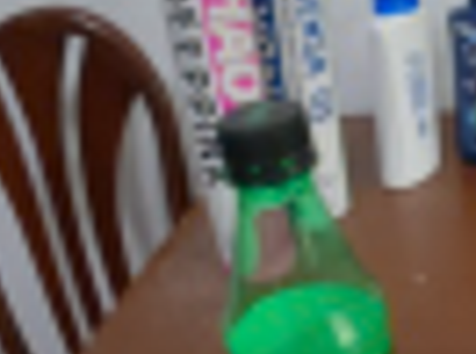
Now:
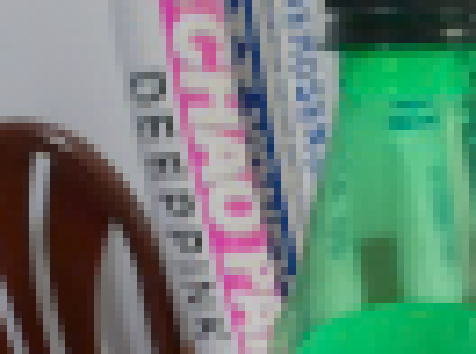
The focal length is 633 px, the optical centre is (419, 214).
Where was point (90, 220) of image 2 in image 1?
[117, 93]
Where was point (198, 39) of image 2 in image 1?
out of view
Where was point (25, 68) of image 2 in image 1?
out of view
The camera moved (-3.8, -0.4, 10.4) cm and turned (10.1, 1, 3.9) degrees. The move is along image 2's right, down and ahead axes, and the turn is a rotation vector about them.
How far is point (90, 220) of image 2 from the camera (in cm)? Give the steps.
In image 1: (117, 93)
Lens distortion: too large to triangulate
Depth by eye ≈ 65.3 cm
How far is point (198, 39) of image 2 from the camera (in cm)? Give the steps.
In image 1: out of view, so can't triangulate
Depth by eye ≈ 33.7 cm
